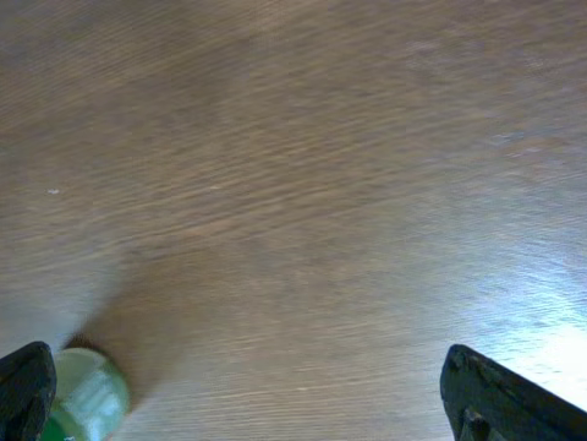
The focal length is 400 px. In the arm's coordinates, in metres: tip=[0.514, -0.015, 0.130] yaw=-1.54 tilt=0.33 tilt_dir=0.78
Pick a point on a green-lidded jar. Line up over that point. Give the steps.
Green-lidded jar: at (91, 406)
Going straight down, the gripper lands at: (301, 237)
Offset right in the image ~ -0.117 m
Offset up in the image ~ -0.100 m
Image right, in the arm's axes = (cos(yaw), sin(yaw)) = (cos(-1.54), sin(-1.54)) = (0.031, -1.000)
Image up, in the arm's axes = (-sin(yaw), cos(yaw)) = (1.000, 0.031)
Move = offset right * image right + offset up * image up = -0.117 * (0.031, -1.000) + (-0.100) * (1.000, 0.031) = (-0.104, 0.114) m
Target = tip + move = (0.514, -0.015) + (-0.104, 0.114) = (0.410, 0.099) m
Length of the move = sqrt((-0.104)**2 + 0.114**2) = 0.154 m
Lined up before the move (within 0.02 m)? 0.154 >= 0.02, so no
